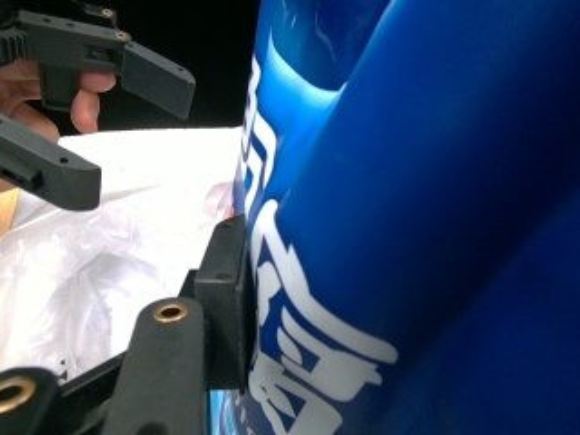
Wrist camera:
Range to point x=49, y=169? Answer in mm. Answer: 132 mm
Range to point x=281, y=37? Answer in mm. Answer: 65 mm
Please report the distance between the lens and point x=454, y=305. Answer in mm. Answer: 45 mm
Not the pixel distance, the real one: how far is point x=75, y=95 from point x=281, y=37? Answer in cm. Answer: 17.8 cm
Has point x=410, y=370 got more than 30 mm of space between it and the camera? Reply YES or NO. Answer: YES
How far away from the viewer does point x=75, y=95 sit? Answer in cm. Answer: 20.1 cm
